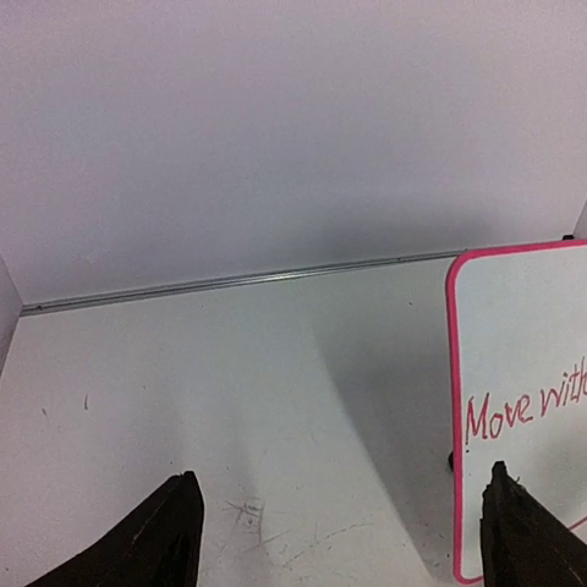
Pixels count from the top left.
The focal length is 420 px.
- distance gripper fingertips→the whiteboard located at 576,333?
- 30.3 centimetres
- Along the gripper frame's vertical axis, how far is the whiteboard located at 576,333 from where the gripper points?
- down: 8.7 centimetres
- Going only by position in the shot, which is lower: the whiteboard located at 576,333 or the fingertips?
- the fingertips
